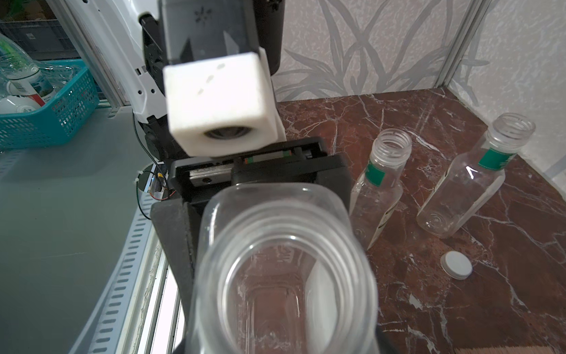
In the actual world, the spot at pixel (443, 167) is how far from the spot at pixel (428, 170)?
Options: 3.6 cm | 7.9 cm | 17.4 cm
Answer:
3.6 cm
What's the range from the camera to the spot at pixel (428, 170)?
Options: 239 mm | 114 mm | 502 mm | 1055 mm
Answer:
502 mm
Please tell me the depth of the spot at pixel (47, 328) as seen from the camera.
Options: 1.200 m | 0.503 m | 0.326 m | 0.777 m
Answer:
0.326 m
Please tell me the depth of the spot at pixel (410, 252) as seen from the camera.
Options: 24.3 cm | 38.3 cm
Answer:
38.3 cm
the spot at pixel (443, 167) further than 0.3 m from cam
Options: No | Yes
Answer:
Yes
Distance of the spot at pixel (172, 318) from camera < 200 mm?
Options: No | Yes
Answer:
No
